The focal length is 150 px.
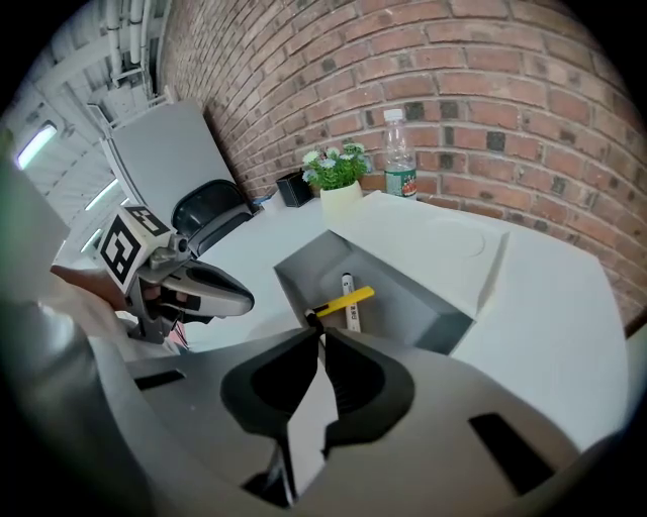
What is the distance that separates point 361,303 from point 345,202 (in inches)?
11.06

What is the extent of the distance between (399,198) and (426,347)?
24.0 cm

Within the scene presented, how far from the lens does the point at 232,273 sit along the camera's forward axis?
0.383 meters

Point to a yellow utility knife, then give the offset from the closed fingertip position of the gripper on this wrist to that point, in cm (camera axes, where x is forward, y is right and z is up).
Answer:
(345, 300), offset (9.0, 3.4, -0.7)

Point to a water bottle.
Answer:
(400, 153)

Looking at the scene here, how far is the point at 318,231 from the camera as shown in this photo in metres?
0.397

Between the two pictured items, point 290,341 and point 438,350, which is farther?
point 438,350

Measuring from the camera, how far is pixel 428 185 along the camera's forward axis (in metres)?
0.329

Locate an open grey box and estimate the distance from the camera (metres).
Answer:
[446, 322], 0.142 metres

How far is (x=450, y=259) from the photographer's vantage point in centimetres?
14.0

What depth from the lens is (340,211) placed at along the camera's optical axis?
41.1cm

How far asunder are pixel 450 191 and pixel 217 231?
1034 millimetres

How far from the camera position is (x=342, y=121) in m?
0.341

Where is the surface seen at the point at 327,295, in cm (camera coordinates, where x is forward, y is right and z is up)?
(23.5, 0.4, -6.3)

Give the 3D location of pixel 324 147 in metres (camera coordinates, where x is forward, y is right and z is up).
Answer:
(0.434, -0.003, 0.348)

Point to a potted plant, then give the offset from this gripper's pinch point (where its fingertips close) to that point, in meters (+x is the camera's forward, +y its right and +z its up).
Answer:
[338, 174], offset (0.258, 0.041, 0.262)

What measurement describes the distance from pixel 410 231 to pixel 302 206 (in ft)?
1.498

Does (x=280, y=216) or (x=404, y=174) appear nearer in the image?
(x=404, y=174)

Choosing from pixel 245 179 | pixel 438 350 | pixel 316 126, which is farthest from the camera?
pixel 245 179

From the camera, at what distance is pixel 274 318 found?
9.40 inches

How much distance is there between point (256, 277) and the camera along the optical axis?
336mm

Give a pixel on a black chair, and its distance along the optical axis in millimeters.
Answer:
[207,210], 685 millimeters
